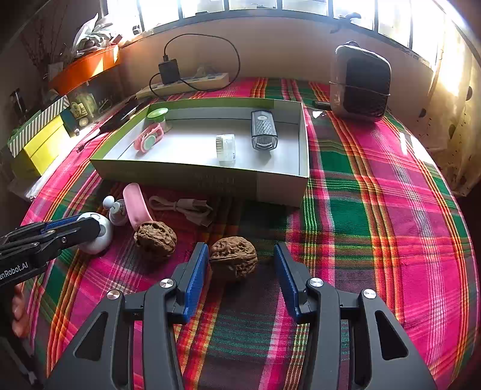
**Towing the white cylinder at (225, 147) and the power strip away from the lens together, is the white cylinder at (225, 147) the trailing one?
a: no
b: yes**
b

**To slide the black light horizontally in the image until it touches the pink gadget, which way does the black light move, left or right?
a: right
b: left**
b

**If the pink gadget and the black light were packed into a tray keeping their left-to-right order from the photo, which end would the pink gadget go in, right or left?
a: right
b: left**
b

